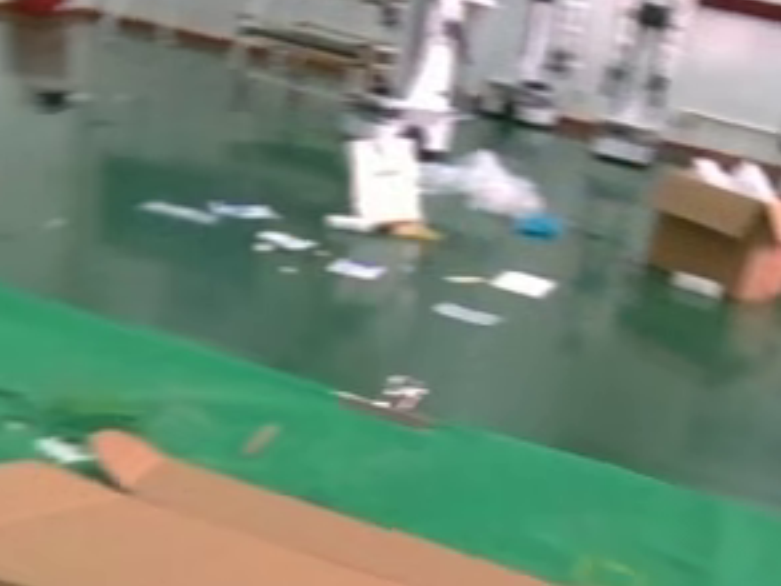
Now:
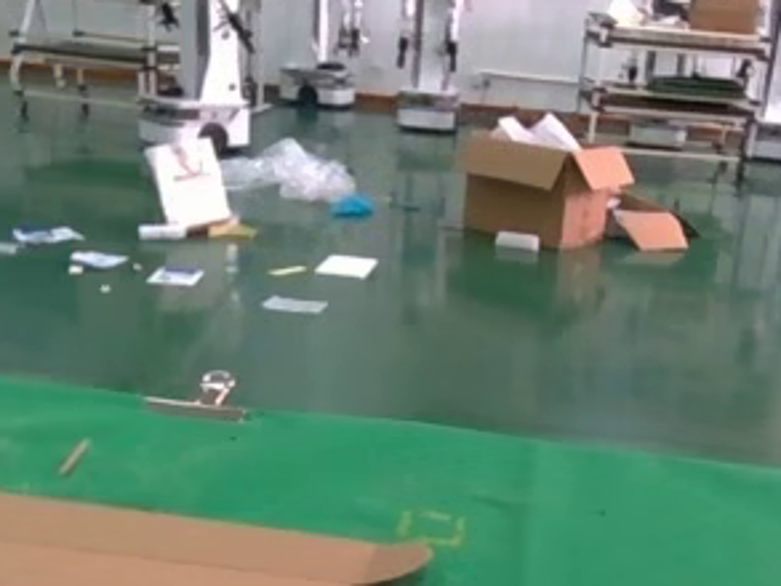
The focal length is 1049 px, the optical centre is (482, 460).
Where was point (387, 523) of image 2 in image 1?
[563, 563]
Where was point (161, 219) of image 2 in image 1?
[350, 211]
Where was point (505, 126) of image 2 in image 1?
[702, 168]
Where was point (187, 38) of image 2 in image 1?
[404, 41]
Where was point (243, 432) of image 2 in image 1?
[428, 443]
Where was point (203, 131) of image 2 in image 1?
[405, 132]
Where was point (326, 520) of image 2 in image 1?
[501, 550]
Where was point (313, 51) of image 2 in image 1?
[520, 69]
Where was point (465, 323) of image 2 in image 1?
[629, 359]
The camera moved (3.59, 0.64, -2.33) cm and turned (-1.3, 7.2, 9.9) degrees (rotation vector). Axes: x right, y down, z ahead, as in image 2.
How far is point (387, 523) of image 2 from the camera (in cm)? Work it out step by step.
Same point in image 1: (563, 563)
Lens distortion: small
Corrected for the turn = (563, 563) rotated by (1.3, -7.2, -9.9) degrees = (446, 535)
Shift in x = 446 - 387 = 59 px
Pixels from centre = 446 - 482 = -36 px
Depth = (focal length * move right - pixels from centre * move ahead) / shift = (1049 * 3.59 - (-36) * (-2.33)) / 59 = (3765.91 - 83.88) / 59 = 3682.03 / 59 = 62.4 cm
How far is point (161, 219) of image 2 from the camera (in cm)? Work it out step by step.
Same point in image 1: (350, 211)
Lens distortion: small
Corrected for the turn = (350, 211) rotated by (1.3, -7.2, -9.9) degrees = (168, 218)
Shift in x = 168 - 161 = 7 px, too small to triangulate
Depth by eye: about 408.3 cm
